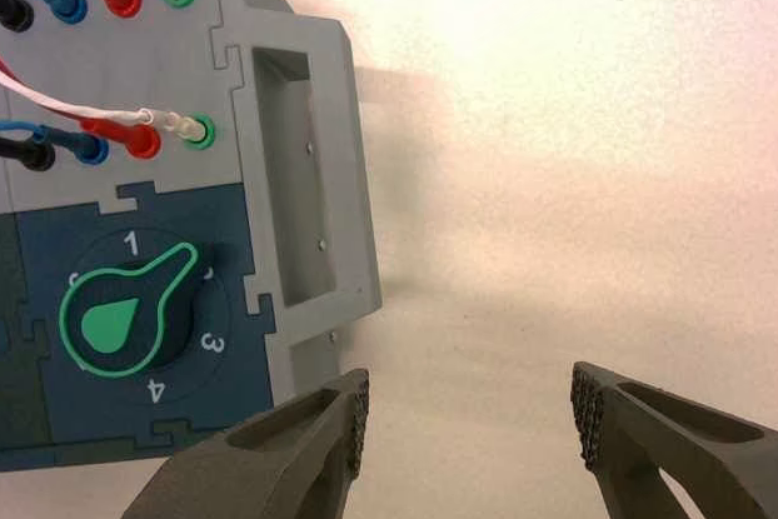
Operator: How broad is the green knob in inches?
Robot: 2.0 inches
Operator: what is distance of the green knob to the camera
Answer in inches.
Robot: 7.8 inches
